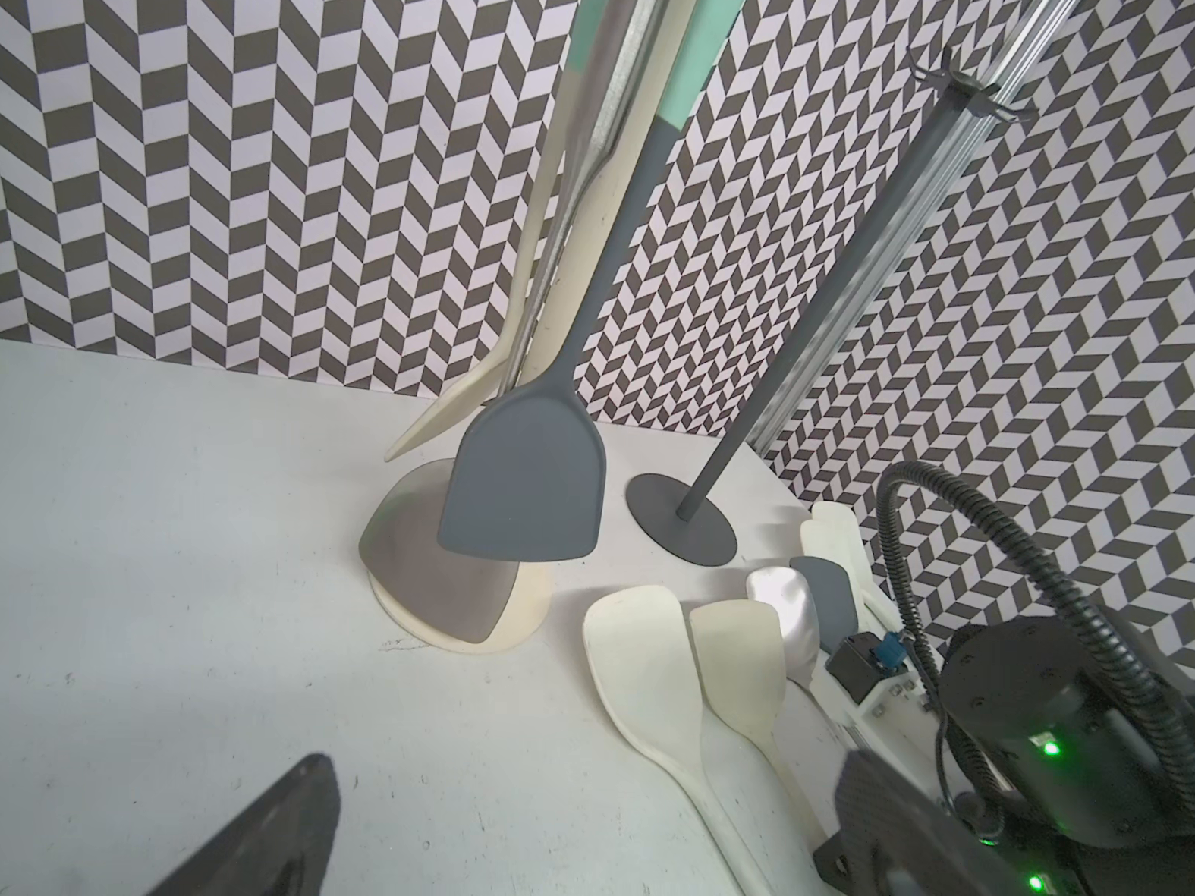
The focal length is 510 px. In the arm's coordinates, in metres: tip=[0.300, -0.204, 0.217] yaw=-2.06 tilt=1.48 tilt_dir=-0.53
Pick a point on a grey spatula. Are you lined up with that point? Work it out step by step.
Grey spatula: pixel (523, 491)
Spot straight below the gripper: below the picture
Offset right in the picture ≈ 0.008 m
Offset up in the picture ≈ 0.176 m
Picture right, in the arm's axes = (cos(yaw), sin(yaw)) = (cos(-2.06), sin(-2.06)) = (-0.470, -0.883)
Picture up, in the arm's axes = (-sin(yaw), cos(yaw)) = (0.883, -0.470)
Move = offset right × picture right + offset up × picture up = 0.008 × (-0.470, -0.883) + 0.176 × (0.883, -0.470) = (0.152, -0.090) m
New position = tip + move = (0.300, -0.204) + (0.152, -0.090) = (0.452, -0.294) m
Distance to move = √(0.152² + (-0.090)²) = 0.177 m
Lined up (within 0.02 m)? 0.177 ≥ 0.02, so no
